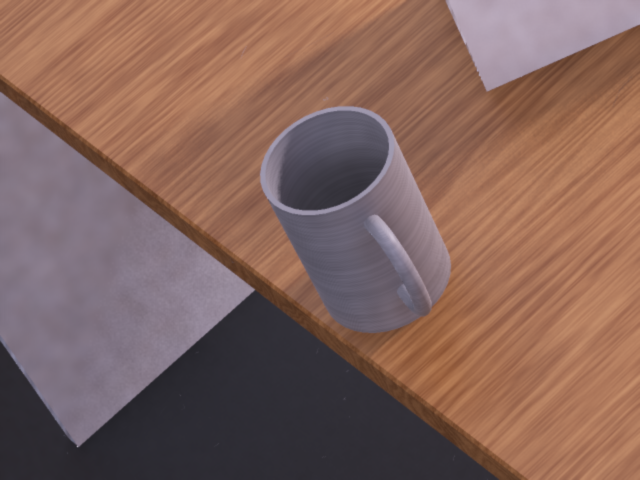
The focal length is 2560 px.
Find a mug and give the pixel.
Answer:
[366,237]

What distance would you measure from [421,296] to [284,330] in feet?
4.41

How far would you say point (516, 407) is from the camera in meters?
1.39

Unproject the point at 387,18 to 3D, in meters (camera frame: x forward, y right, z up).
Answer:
(1.623, 0.043, 0.140)

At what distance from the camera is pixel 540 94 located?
1.54 meters

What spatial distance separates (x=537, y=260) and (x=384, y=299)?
0.09m

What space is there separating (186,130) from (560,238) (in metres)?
0.28

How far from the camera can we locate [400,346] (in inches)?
57.04

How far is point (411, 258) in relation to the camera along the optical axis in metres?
1.43

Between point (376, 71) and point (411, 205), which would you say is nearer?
point (411, 205)

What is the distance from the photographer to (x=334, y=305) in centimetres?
145.6

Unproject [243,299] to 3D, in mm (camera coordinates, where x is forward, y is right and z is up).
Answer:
(2779, -83, -65)

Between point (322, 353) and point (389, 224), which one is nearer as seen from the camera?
point (389, 224)

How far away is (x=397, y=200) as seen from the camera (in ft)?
4.60

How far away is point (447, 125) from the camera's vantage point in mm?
1546

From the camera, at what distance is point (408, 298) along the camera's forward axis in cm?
143.0

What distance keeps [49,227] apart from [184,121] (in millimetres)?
950

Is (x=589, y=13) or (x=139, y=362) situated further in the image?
(x=139, y=362)
